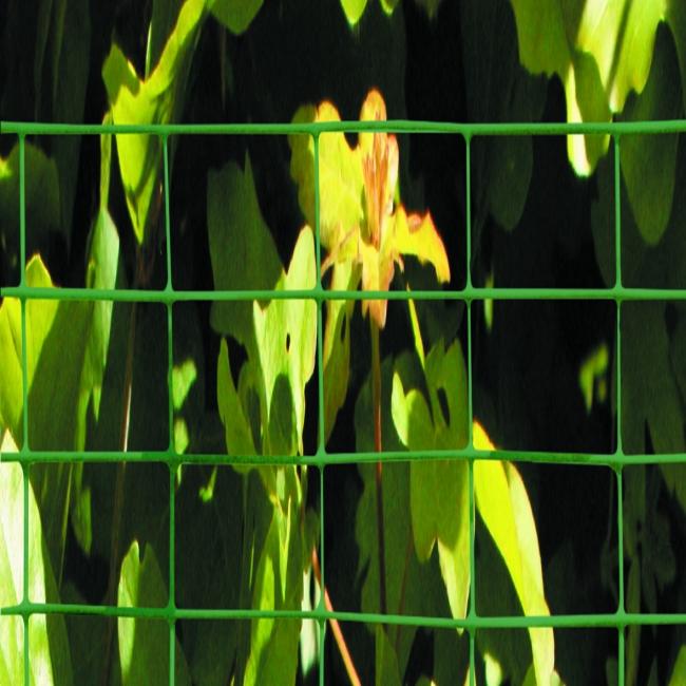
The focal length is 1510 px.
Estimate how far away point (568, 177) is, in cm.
48.4
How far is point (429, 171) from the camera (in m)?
0.482
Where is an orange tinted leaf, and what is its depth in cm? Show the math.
Location: (421, 242)
Edge pixels: (396, 212), (450, 278)
Span in pixels = √((450 - 396)² + (278 - 212)²) = 85 px
Actual span ≈ 2.7 cm
Distance from the camera = focal length · actual span / span in pixels = 1510 · 2.7 / 85 = 48.0 cm
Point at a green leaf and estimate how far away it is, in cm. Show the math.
Location: (438, 474)
Edge pixels: (432, 349), (453, 615)
Span in pixels = √((453 - 432)² + (615 - 349)²) = 267 px
Actual span ≈ 8.5 cm
Distance from the camera = focal length · actual span / span in pixels = 1510 · 8.5 / 267 = 48.1 cm
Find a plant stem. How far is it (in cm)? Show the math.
Location: (378, 449)
Edge pixels: (369, 316), (384, 613)
Span in pixels = √((384 - 369)² + (613 - 316)²) = 297 px
Actual span ≈ 9.5 cm
Distance from the camera = focal length · actual span / span in pixels = 1510 · 9.5 / 297 = 48.3 cm
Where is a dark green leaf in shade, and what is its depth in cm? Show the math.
Location: (652, 147)
Edge pixels: (646, 242), (663, 26)
Span in pixels = √((663 - 646)² + (242 - 26)²) = 217 px
Actual span ≈ 6.9 cm
Distance from the camera = focal length · actual span / span in pixels = 1510 · 6.9 / 217 = 48.0 cm
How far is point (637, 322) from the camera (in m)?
0.482
